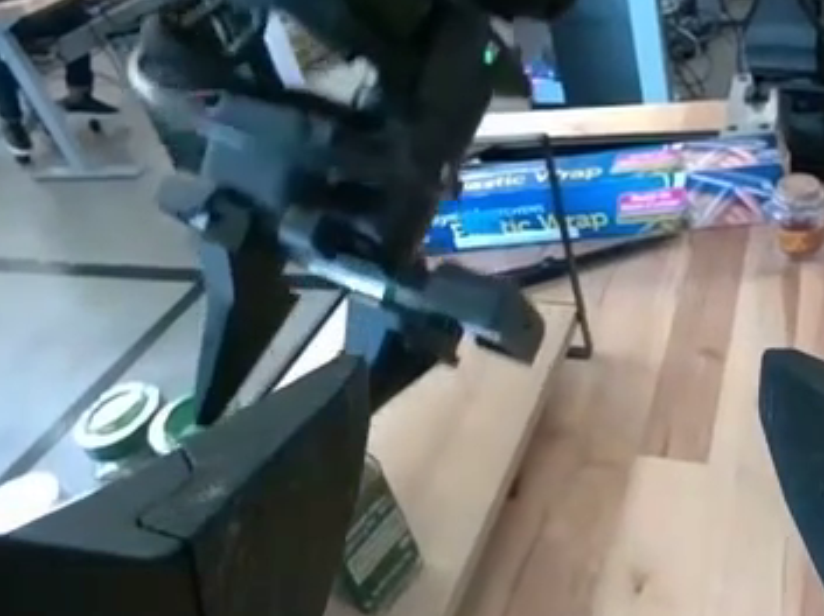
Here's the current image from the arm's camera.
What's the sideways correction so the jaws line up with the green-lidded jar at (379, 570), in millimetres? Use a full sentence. The side offset from the fingertips to the green-lidded jar at (379, 570) works out to 70 millimetres left.
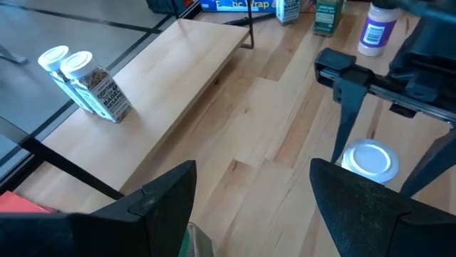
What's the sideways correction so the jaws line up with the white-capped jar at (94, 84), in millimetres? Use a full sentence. The side offset from the fingertips to the white-capped jar at (94, 84) works out to 200 millimetres left.
